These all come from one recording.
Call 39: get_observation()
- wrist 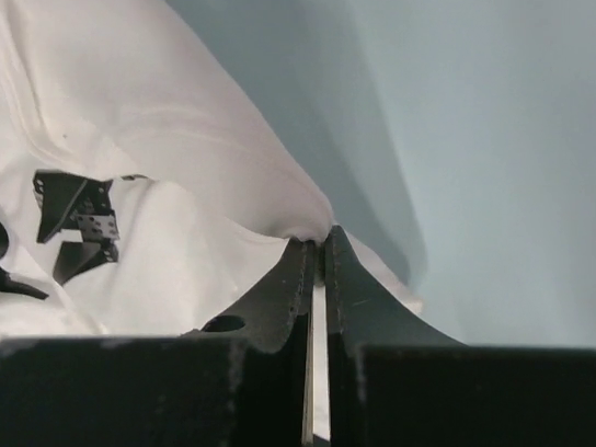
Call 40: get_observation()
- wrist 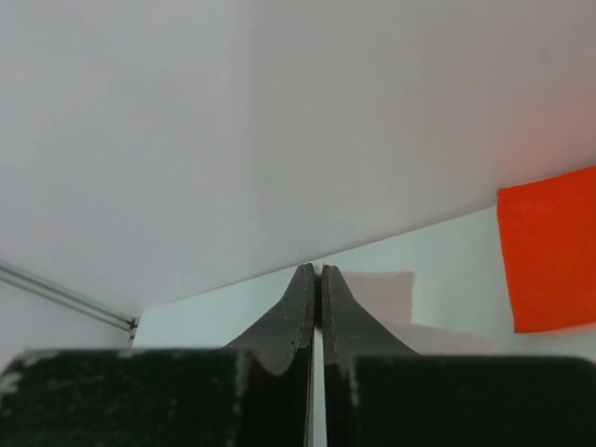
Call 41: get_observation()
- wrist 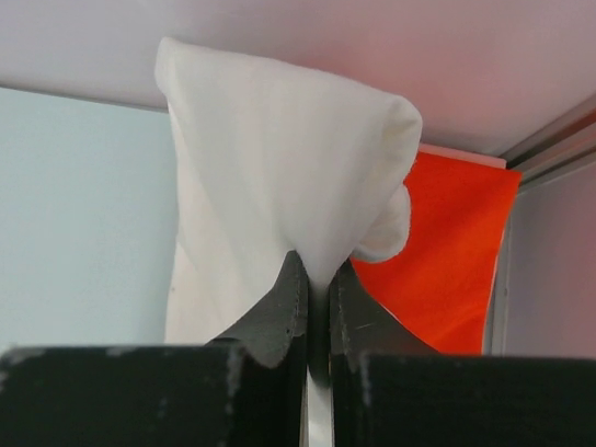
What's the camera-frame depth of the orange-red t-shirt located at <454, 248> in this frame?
Looks like 32.4 centimeters.
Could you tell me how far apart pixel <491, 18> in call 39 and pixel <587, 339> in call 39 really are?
Around 21.2 centimeters, point to point.
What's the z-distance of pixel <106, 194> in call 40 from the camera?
It's 68.8 centimeters away.
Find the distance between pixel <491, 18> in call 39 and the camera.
The camera is 21.0 centimeters from pixel <491, 18> in call 39.
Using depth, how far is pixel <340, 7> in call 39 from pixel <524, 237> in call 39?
approx 16.8 centimeters
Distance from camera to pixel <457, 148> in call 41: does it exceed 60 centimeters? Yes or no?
No
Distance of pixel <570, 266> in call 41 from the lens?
I'd estimate 30.4 centimeters.
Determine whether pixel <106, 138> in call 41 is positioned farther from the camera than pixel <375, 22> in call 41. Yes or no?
Yes
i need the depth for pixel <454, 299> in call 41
Looks like 31.8 centimeters.
